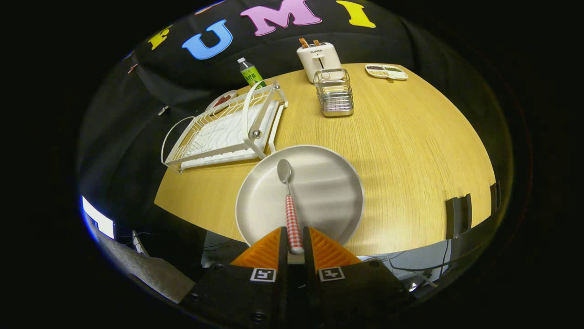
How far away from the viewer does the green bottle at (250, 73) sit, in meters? 0.431 m.
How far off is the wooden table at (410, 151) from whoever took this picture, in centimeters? 19.5 cm.
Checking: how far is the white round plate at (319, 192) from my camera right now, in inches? 8.3 in.
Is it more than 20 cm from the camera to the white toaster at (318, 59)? Yes.
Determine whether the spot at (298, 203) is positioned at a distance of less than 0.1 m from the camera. No.
